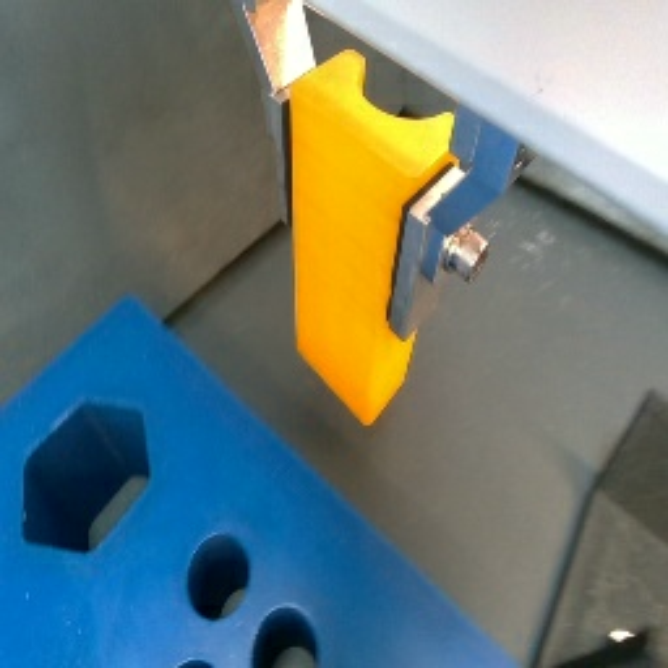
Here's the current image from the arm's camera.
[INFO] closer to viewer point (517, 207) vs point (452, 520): point (452, 520)
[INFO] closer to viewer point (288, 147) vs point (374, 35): point (374, 35)
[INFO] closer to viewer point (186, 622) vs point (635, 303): point (186, 622)
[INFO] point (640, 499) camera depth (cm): 17.4
